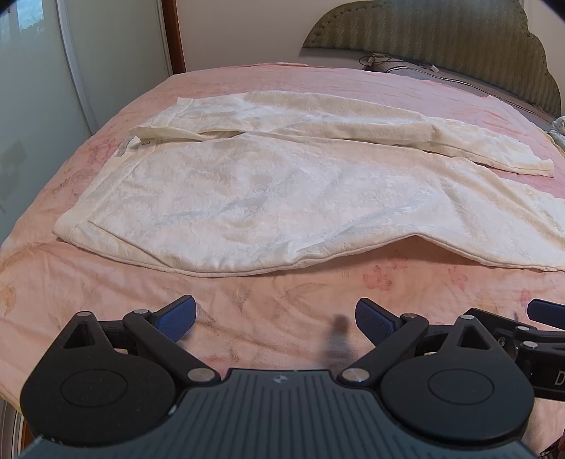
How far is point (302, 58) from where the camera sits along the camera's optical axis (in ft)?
3.94

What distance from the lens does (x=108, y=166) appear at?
31.0 centimetres

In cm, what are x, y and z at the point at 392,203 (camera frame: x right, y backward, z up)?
(11.6, -25.3, 3.6)

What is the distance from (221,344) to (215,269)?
0.188 ft

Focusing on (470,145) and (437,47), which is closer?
(470,145)

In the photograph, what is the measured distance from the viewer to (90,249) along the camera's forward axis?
21.4 cm

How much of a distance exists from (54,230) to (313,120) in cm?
35.7

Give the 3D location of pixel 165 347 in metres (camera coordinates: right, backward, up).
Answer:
(-0.036, -0.073, -0.034)

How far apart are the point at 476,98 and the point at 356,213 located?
808mm

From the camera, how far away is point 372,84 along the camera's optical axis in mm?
563

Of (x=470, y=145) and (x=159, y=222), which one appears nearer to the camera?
(x=159, y=222)

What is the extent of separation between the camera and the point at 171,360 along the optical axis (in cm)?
6.7

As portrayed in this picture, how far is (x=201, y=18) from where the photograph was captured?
3.397ft

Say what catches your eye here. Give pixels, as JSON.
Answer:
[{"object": "green padded headboard", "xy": [441, 39]}, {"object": "grey wardrobe door", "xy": [39, 106]}]

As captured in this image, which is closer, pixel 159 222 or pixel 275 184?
pixel 159 222

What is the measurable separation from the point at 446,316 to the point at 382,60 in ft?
4.38

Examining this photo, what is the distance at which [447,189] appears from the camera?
0.904ft

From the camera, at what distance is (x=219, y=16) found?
1032mm
